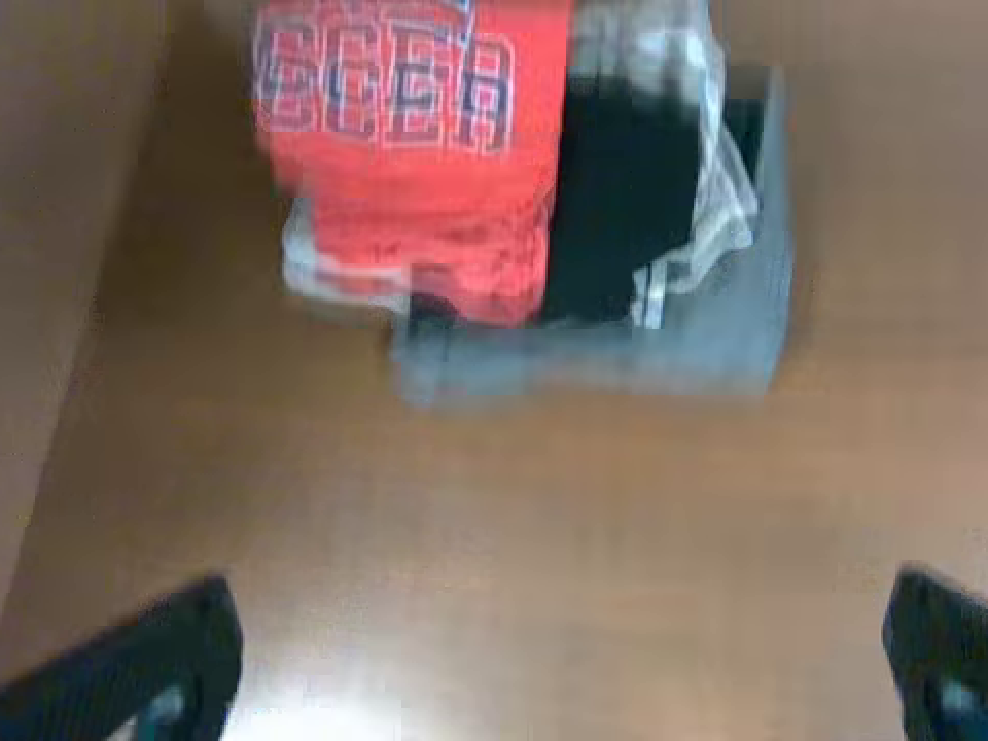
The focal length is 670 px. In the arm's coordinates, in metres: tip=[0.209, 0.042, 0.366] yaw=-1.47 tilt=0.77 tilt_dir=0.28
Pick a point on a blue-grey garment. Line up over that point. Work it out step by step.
Blue-grey garment: at (711, 353)
Going straight down, the gripper lands at: (660, 583)
Gap right in the image ~ 0.039 m
Gap up in the image ~ 0.147 m
Image right, in the arm's axes = (cos(yaw), sin(yaw)) = (cos(-1.47), sin(-1.47)) = (0.101, -0.995)
Image up, in the arm's axes = (-sin(yaw), cos(yaw)) = (0.995, 0.101)
Move = gap right * image right + gap up * image up = 0.039 * (0.101, -0.995) + 0.147 * (0.995, 0.101) = (0.150, -0.024) m
Target = tip + move = (0.209, 0.042) + (0.150, -0.024) = (0.359, 0.018) m
Distance to move = sqrt(0.150**2 + (-0.024)**2) = 0.152 m
Lined up to begin with (within 0.02 m)? 0.152 >= 0.02, so no
